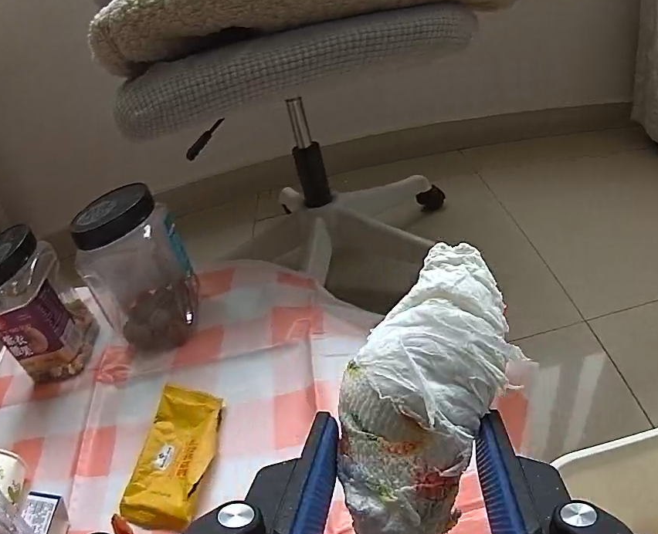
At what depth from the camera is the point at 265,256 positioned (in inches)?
35.65

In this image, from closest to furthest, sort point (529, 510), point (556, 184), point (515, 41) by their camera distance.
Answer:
1. point (529, 510)
2. point (556, 184)
3. point (515, 41)

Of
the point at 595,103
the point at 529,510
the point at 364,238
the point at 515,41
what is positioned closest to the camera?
the point at 529,510

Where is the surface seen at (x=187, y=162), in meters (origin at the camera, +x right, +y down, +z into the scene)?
(-0.421, -0.307, 1.336)

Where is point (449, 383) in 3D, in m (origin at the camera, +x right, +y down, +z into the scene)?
(0.028, 0.027, 0.108)

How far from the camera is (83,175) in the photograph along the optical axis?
1308mm

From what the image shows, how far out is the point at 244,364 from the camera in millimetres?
449

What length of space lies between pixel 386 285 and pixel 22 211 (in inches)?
48.45

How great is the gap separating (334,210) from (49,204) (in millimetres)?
1035

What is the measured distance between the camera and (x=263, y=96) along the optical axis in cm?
50.1

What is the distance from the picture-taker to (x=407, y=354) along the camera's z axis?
111 millimetres

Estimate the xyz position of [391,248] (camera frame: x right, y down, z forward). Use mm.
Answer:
(110, -33, 844)

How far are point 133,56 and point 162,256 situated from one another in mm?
249

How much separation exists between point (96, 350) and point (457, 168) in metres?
1.024

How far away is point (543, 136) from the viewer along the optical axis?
1.322 meters

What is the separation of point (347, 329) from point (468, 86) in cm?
105.5

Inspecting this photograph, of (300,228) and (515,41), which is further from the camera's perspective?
(515,41)

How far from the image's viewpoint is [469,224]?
3.351ft

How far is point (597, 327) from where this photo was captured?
27.78 inches

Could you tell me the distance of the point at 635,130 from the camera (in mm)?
1265

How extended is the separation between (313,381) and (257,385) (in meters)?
0.055

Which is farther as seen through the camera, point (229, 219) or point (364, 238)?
point (229, 219)

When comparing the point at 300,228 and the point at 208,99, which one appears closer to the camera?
the point at 208,99
